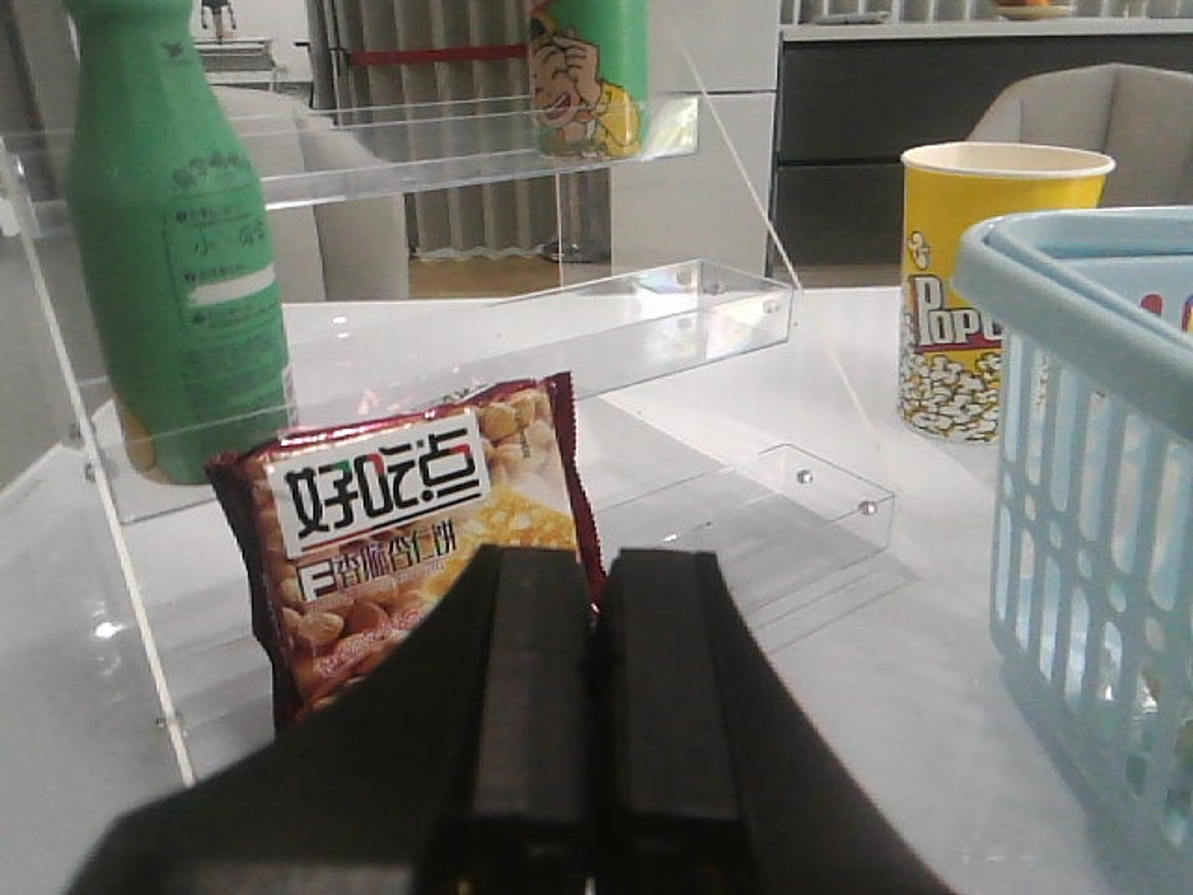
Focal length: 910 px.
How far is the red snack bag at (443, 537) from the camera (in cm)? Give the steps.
Real span: about 13.6 cm
Opposite edges: (251, 589), (586, 499)
Span in pixels = sqrt((586 - 251)^2 + (589 - 499)^2) = 347 px
Depth = focal length * real span / span in pixels = 910 * 13.6 / 347 = 35.7 cm
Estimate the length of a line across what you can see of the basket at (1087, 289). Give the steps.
Real span: about 21.6 cm
Opposite edges: (1073, 211), (1073, 780)
Span in pixels = 780 - 211 = 569 px
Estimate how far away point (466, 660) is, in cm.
8.8
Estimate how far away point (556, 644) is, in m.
0.095
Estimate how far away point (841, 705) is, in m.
0.380
